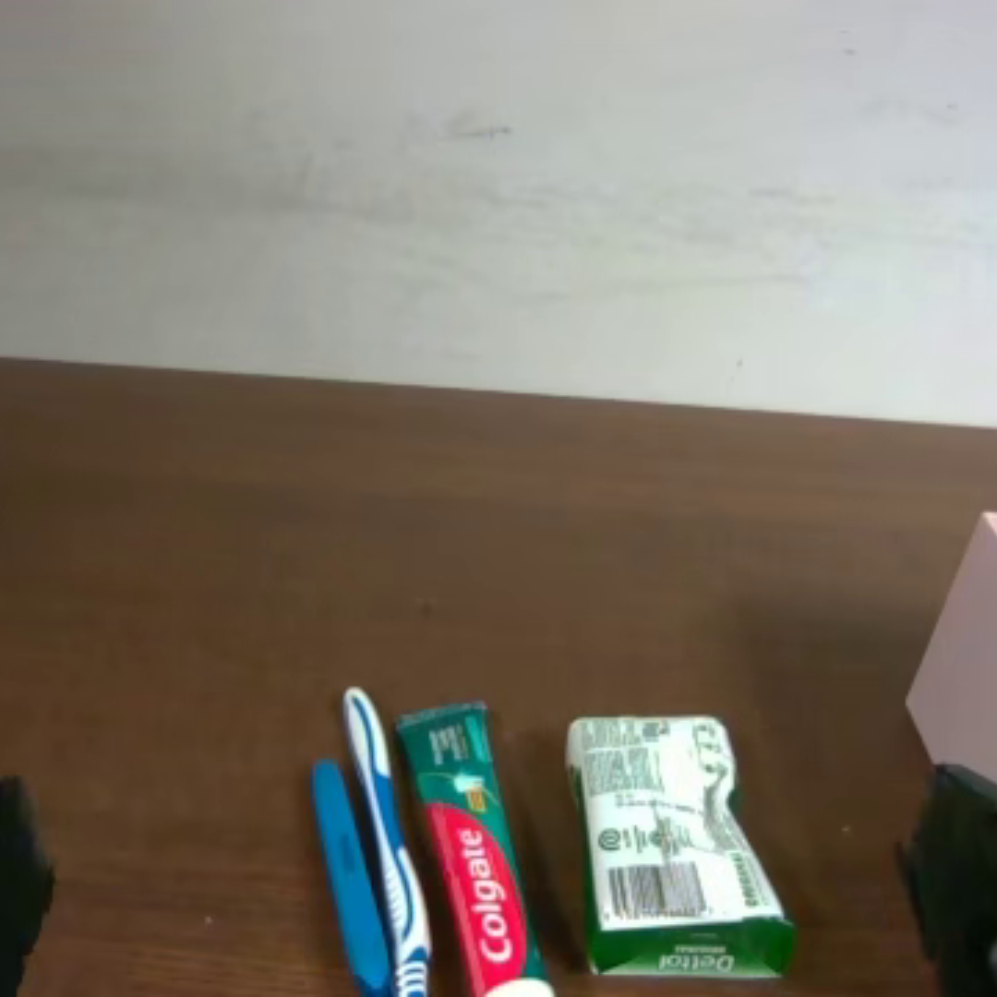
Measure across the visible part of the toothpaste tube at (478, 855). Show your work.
Actual size ≈ 2.2 cm
Edges: (441, 864), (511, 848)
Size in the image = √((511 − 441)² + (864 − 848)²) = 72 px
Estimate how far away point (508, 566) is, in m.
0.443
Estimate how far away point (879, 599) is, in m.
0.436
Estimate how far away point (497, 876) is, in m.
0.267
